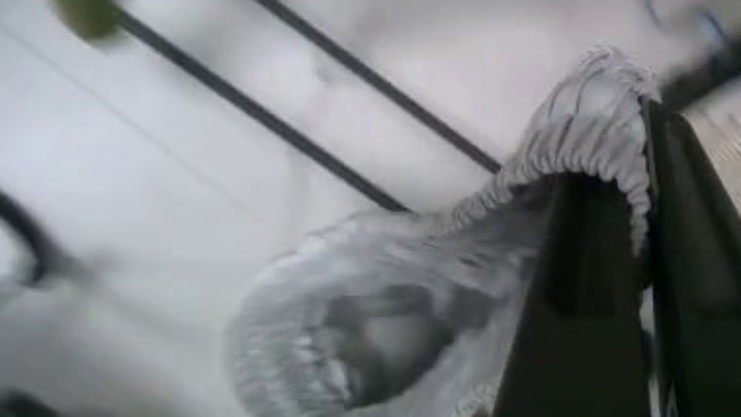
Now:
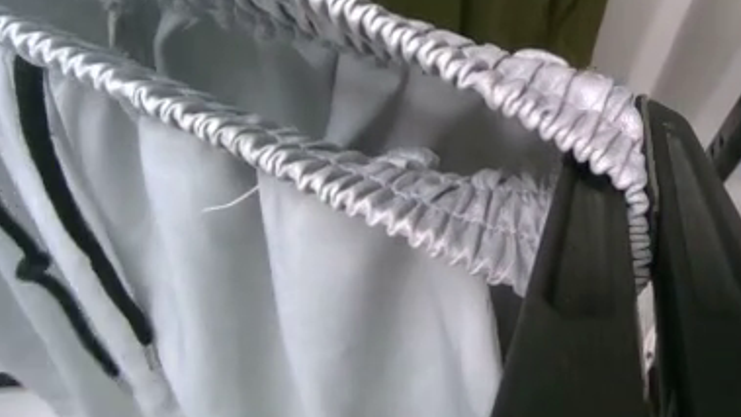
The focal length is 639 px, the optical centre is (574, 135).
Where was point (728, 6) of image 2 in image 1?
out of view
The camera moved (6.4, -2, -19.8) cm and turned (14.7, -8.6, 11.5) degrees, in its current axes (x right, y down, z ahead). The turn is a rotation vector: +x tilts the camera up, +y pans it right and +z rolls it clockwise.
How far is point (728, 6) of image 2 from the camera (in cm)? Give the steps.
In image 1: out of view, so can't triangulate
Depth by eye ≈ 117.2 cm
